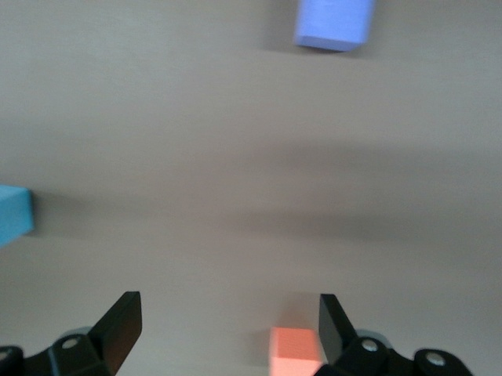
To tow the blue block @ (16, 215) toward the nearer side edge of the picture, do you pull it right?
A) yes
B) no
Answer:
B)
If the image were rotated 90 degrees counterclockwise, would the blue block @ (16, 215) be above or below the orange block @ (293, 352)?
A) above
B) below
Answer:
B)
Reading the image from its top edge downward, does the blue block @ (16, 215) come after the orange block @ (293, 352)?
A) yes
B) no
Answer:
B)
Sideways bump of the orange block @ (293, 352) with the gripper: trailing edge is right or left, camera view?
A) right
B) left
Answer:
B)
